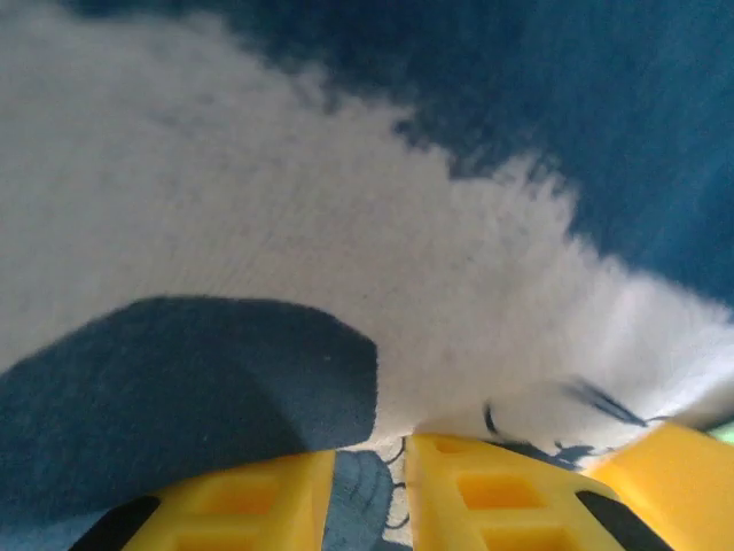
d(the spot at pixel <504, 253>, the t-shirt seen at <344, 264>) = 2.4 centimetres
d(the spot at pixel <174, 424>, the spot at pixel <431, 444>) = 4.3 centimetres
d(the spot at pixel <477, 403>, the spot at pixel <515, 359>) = 1.0 centimetres
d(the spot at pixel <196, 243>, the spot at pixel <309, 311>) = 1.7 centimetres
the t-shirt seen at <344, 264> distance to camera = 6.0 centimetres
